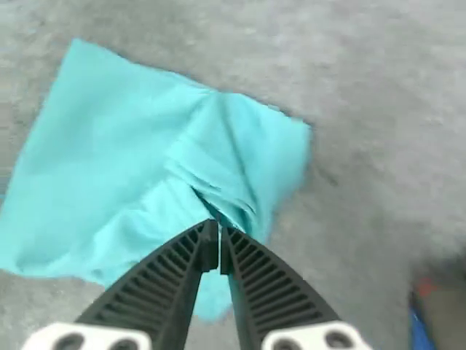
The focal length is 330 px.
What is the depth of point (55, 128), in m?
0.22
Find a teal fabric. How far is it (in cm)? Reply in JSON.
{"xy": [128, 136], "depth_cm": 22.0}
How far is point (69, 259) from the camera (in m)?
0.20
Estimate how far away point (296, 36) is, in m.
0.25
